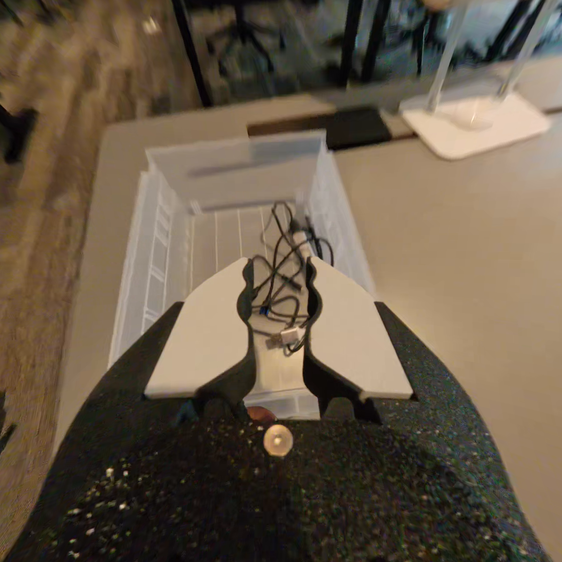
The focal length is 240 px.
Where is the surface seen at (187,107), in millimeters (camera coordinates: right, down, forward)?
(-694, -1289, 1755)

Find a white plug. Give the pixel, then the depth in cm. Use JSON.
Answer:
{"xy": [289, 335], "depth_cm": 26.3}

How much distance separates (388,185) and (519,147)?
9.81 inches

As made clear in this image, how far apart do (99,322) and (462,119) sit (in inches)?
26.02

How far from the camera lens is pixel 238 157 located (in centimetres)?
29.3

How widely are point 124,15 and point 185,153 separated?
3660mm

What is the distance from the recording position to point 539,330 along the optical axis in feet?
0.91

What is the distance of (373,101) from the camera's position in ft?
1.53

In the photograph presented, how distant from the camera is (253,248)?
0.33m

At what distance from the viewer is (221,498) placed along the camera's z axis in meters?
0.04

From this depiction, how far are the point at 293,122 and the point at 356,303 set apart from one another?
0.47m

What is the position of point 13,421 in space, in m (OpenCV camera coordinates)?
(-1.064, 0.562, 0.939)

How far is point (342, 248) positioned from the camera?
24.4 cm

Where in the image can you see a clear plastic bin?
(158, 243)

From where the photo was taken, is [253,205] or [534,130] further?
[534,130]

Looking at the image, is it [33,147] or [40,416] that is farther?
[33,147]

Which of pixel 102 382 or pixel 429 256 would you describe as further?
pixel 429 256

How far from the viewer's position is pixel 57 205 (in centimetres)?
138.2

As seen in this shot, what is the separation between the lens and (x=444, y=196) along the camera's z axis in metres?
0.36
